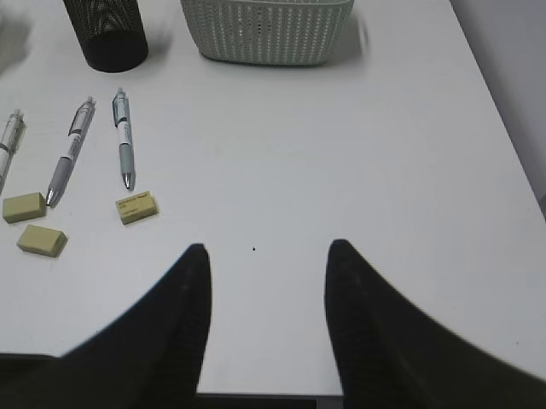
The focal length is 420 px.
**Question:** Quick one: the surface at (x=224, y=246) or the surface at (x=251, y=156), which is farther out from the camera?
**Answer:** the surface at (x=251, y=156)

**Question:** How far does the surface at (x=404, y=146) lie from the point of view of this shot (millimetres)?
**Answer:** ~449 mm

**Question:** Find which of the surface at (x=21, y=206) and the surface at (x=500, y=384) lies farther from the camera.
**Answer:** the surface at (x=21, y=206)

